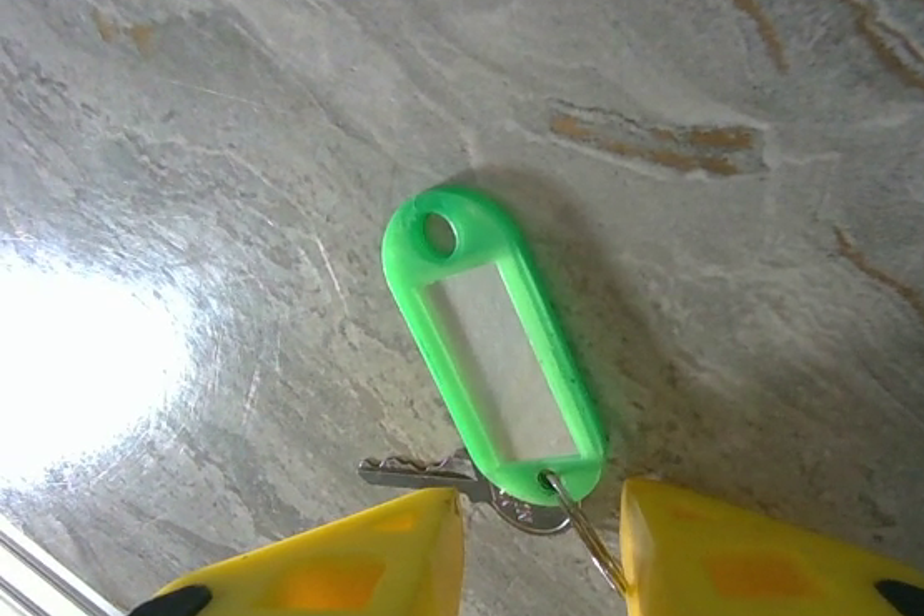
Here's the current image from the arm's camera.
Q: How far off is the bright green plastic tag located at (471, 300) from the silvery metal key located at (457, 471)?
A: around 32 millimeters
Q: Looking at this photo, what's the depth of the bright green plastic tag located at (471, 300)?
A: around 90 millimeters
